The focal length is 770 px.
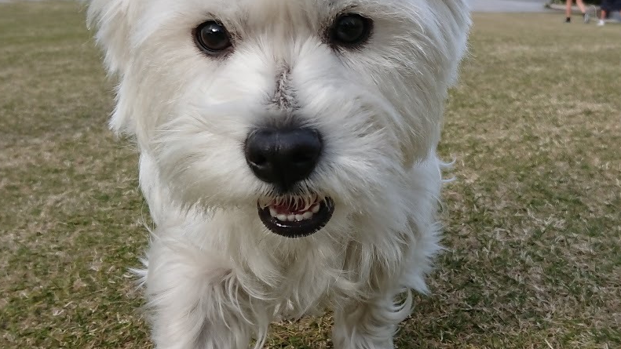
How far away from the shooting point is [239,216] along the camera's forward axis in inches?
78.2

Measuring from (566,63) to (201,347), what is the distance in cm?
724

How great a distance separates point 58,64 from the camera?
29.7 ft

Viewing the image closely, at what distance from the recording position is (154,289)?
2247mm

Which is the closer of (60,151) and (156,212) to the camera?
(156,212)

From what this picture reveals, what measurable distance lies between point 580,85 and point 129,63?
5582 mm

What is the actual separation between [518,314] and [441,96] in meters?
1.01

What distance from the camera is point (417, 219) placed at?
231 cm

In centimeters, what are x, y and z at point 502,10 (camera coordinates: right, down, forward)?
(654, -557, 2567)

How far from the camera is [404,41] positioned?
1.95m

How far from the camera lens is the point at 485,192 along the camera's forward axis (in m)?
3.95

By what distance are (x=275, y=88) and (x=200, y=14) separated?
0.31 m

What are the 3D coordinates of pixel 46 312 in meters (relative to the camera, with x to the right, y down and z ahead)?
(-0.94, 0.50, 2.88)

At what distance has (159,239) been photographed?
2287mm

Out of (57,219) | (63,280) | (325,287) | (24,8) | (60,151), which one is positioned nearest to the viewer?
(325,287)

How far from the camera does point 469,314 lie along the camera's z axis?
9.07 ft

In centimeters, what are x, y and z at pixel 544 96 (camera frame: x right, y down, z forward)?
(198, -66, 637)

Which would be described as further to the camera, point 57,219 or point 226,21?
point 57,219

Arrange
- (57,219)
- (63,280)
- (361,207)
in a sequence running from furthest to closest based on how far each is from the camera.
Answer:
1. (57,219)
2. (63,280)
3. (361,207)

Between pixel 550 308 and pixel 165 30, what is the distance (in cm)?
169

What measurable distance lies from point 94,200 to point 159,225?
1.84 metres

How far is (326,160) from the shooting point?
168cm

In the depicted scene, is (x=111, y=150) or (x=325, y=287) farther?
(x=111, y=150)
